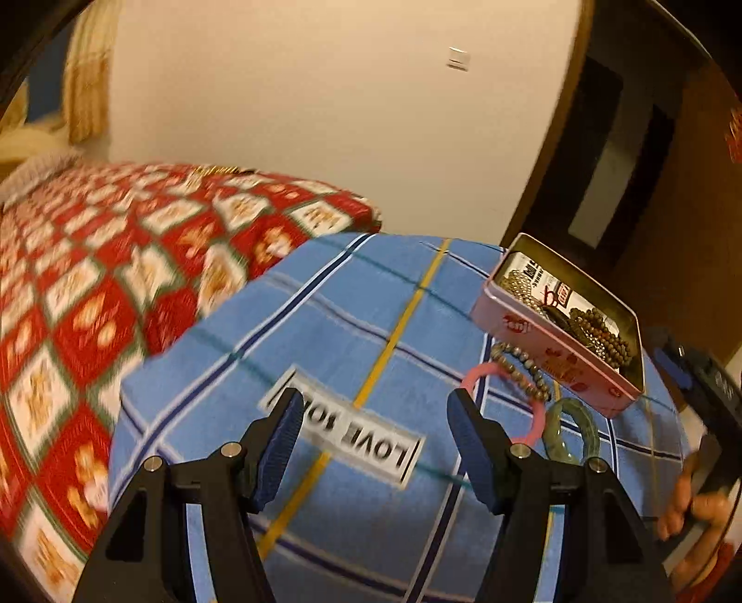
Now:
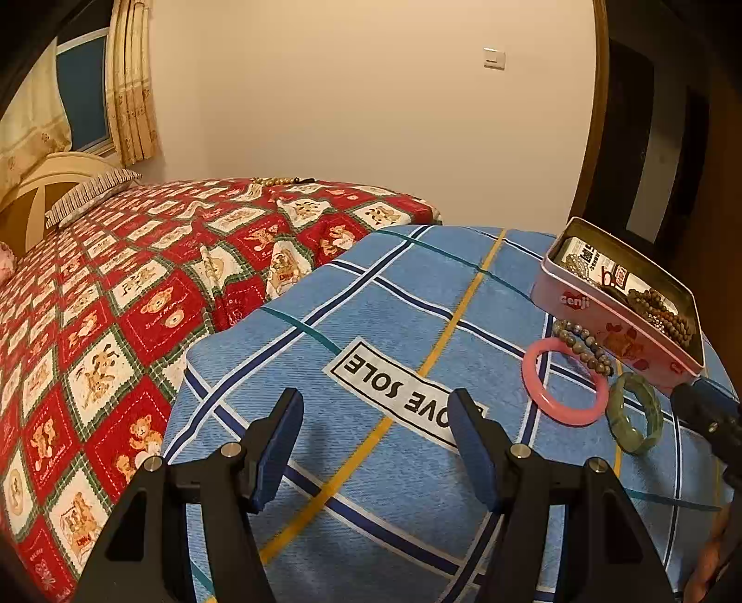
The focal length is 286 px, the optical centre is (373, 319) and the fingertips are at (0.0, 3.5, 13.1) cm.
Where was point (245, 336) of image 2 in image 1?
[178, 364]
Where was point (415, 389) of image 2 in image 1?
[351, 421]
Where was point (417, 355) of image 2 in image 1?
[352, 383]
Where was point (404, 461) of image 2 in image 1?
[346, 496]
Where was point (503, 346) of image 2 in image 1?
[441, 371]
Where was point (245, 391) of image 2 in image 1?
[182, 429]
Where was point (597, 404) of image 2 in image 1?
[533, 428]
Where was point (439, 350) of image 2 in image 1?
[375, 378]
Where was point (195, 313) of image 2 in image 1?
[126, 330]
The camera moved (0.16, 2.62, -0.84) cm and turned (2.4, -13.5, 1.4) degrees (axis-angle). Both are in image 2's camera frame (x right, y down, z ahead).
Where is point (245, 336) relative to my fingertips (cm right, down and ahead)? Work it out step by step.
In image 1: (178, 364)
Lens distortion: too large to triangulate
Depth ≈ 17.3 cm
Right of the camera ≈ -8.4 cm
Down from the camera ≈ 1.1 cm
Offset = (right, down, depth) − fingertips = (-8.4, 1.1, 17.3) − (0.0, 3.5, 13.1) = (-8.4, -2.4, 4.2) cm
Would closing now pinch that exact spot? no
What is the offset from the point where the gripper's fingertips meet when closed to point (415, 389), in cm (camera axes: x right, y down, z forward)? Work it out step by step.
In image 1: (351, 421)
Lens distortion: small
Corrected for the turn = (351, 421) rotated by (-2.4, 13.5, -1.4) degrees = (422, 436)
Parallax in y = 436 − 389 = 47 px
Pixels from centre = 436 − 319 = 117 px
Depth = (focal length × move down − pixels from centre × move ahead) / parallax = (286 × 2.62 − 117 × (-0.84)) / 47 = (749.32 − (-98.28)) / 47 = 847.6 / 47 = 18.0 cm
Right of the camera = (x − centre x) × depth / focal length = (415 − 373) × 18.0 / 286 = 2.6 cm
Down from the camera = (y − centre y) × depth / focal length = (389 − 319) × 18.0 / 286 = 4.4 cm
Offset = (right, down, depth) − fingertips = (2.6, 4.4, 18.0) − (0.0, 3.5, 13.1) = (2.6, 0.9, 4.9) cm
Would closing now pinch that exact spot? no
